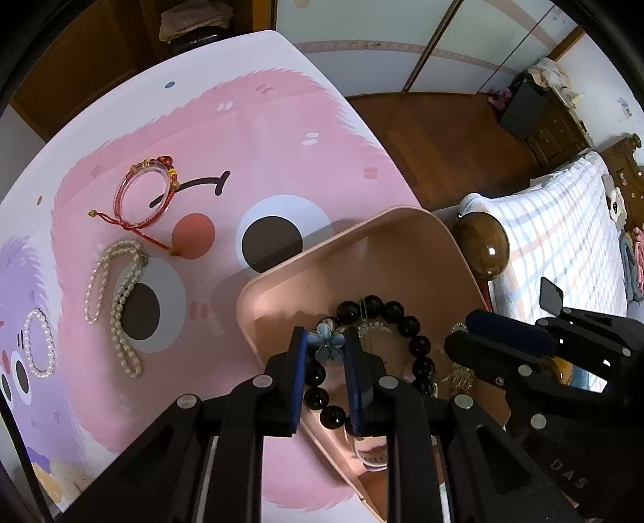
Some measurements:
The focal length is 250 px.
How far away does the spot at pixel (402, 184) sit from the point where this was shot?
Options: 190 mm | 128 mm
190 mm

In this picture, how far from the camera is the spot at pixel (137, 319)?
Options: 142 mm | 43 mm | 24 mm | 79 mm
142 mm

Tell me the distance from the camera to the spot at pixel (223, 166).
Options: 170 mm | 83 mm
170 mm

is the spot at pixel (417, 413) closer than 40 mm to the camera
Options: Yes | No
No

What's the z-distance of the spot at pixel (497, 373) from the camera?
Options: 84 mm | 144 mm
84 mm

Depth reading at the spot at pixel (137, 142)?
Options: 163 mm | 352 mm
163 mm

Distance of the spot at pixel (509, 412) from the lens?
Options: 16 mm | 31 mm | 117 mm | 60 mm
117 mm

